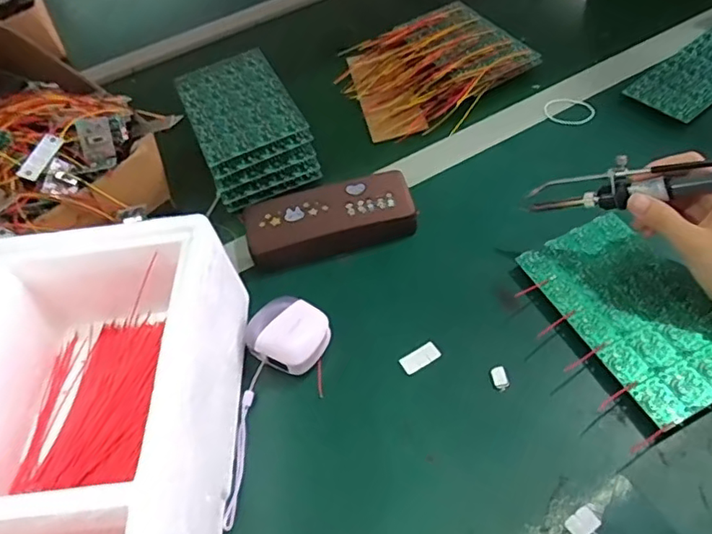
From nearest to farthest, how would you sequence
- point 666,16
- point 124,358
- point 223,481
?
point 223,481 → point 124,358 → point 666,16

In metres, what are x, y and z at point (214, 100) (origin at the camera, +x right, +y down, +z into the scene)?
(-0.149, -0.176, 0.599)

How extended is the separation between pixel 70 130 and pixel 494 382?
428 millimetres

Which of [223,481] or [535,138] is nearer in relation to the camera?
[223,481]

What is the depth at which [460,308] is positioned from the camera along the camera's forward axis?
46.6 cm

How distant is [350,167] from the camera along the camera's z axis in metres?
0.595

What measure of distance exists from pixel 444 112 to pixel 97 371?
1.412 feet

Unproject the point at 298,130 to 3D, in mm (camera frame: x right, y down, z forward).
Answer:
(-56, -135, 553)

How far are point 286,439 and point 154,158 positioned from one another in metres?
0.304

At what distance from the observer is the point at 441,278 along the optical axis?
0.486m

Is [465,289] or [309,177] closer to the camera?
[465,289]

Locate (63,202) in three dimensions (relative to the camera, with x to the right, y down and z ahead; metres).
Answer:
(-0.255, -0.056, 0.503)

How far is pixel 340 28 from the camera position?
818 mm

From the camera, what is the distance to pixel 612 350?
40.0 cm

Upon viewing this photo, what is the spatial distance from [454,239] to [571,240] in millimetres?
103

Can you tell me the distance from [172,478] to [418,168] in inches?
14.68

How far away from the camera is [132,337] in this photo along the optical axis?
45.0 cm

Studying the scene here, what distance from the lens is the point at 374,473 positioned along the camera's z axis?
0.392 meters

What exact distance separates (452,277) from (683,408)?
0.204m

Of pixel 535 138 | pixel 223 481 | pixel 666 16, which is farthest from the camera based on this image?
pixel 666 16

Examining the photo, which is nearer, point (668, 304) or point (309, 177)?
point (668, 304)

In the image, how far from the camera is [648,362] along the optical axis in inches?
15.34

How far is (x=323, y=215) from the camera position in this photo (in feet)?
1.655
